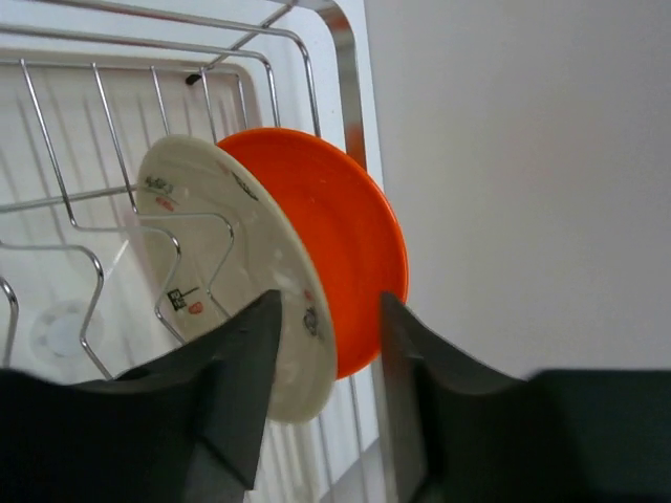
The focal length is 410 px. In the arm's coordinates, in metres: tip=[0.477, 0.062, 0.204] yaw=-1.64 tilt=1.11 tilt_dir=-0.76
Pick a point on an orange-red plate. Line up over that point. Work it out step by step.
Orange-red plate: pixel (341, 225)
Spot straight below the gripper: (293, 294)
Offset right in the image ≈ 0.056 m
Offset up in the image ≈ 0.023 m
Image right, in the arm's axes = (cos(yaw), sin(yaw)) = (cos(-1.64), sin(-1.64)) = (-0.069, -0.998)
Image up, in the arm's axes = (-sin(yaw), cos(yaw)) = (0.998, -0.069)
Move = offset right · image right + offset up · image up = 0.056 · (-0.069, -0.998) + 0.023 · (0.998, -0.069) = (0.019, -0.057) m
New position = tip + move = (0.477, 0.062) + (0.019, -0.057) = (0.496, 0.005) m
Length of the move = √(0.019² + (-0.057)²) = 0.060 m
Lined up already (within 0.02 m)? 0.060 ≥ 0.02, so no
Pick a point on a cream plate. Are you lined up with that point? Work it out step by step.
Cream plate: pixel (210, 246)
Spot straight below the gripper: (293, 294)
Offset right in the image ≈ 0.003 m
Offset up in the image ≈ 0.014 m
Image right, in the arm's axes = (cos(yaw), sin(yaw)) = (cos(-1.64), sin(-1.64)) = (-0.069, -0.998)
Image up, in the arm's axes = (-sin(yaw), cos(yaw)) = (0.998, -0.069)
Move = offset right · image right + offset up · image up = 0.003 · (-0.069, -0.998) + 0.014 · (0.998, -0.069) = (0.014, -0.004) m
New position = tip + move = (0.477, 0.062) + (0.014, -0.004) = (0.491, 0.058) m
Length of the move = √(0.014² + (-0.004)²) = 0.015 m
Lined up (within 0.02 m)? 0.015 < 0.02, so yes
